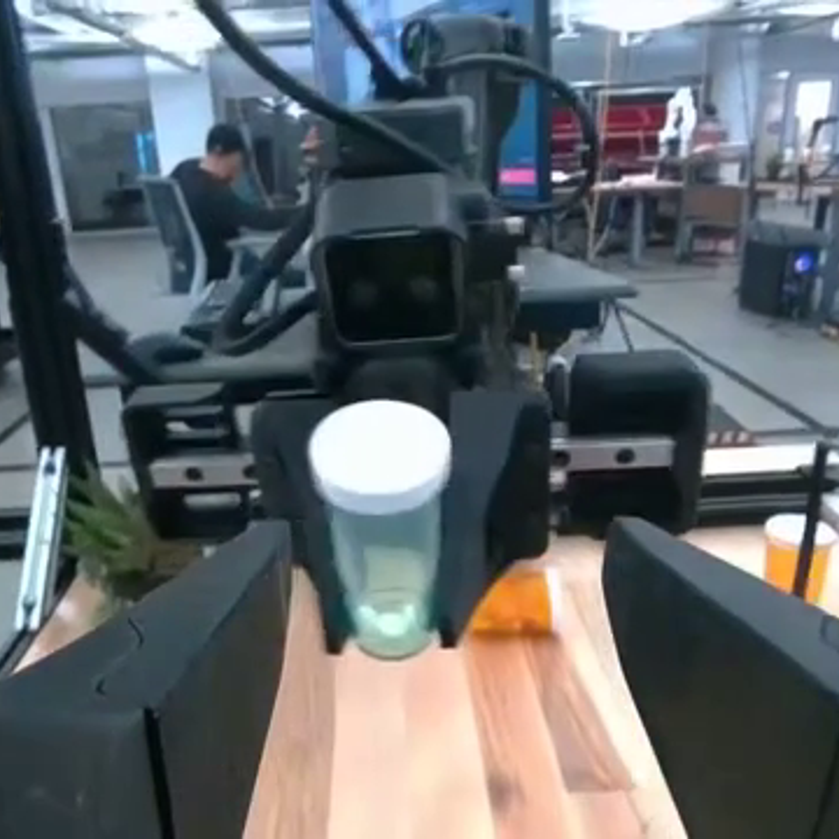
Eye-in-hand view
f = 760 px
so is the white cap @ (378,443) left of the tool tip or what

yes

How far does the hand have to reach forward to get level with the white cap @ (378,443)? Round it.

The gripper's remaining advance to be level with the white cap @ (378,443) is 2 inches.

